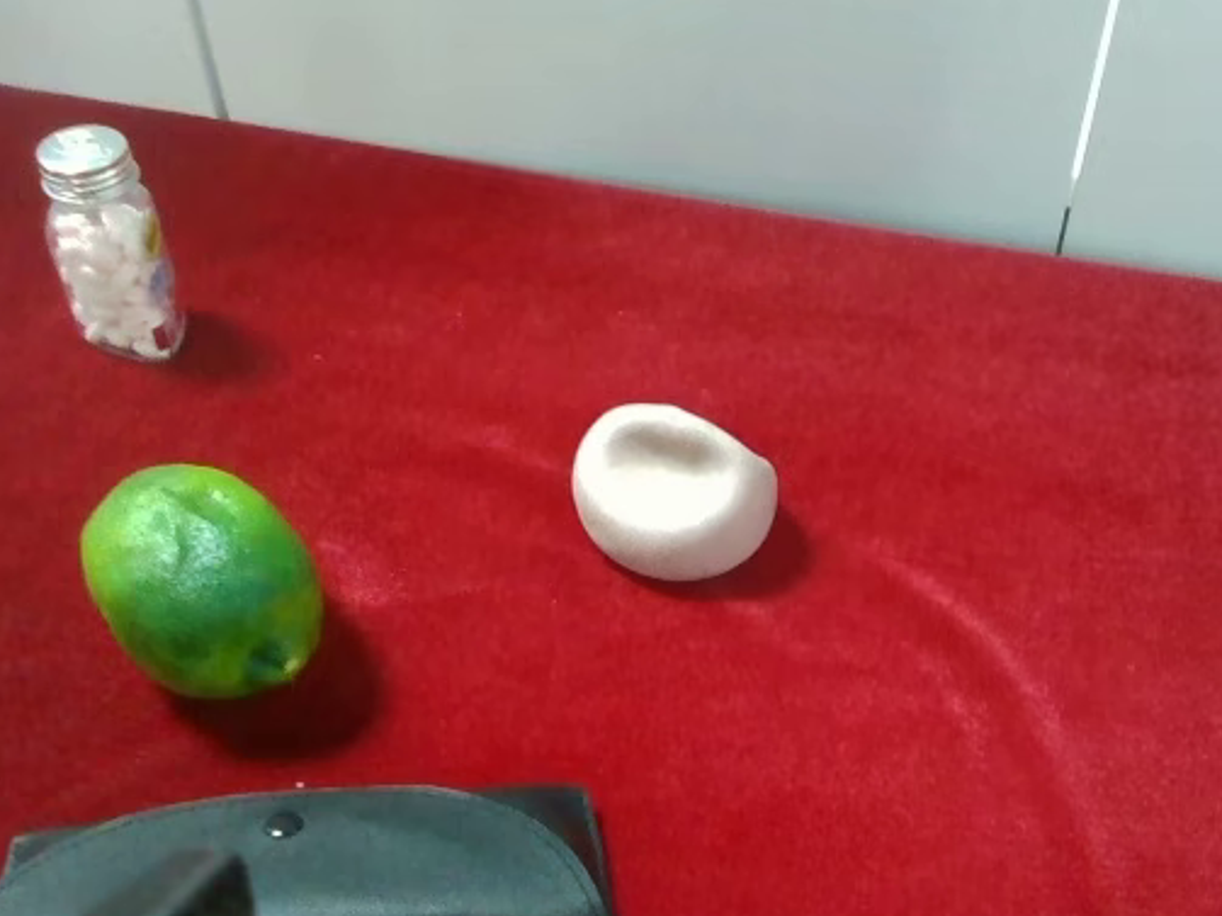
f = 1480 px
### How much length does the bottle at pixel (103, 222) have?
About 8.8 centimetres.

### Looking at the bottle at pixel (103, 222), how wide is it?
About 4.0 centimetres.

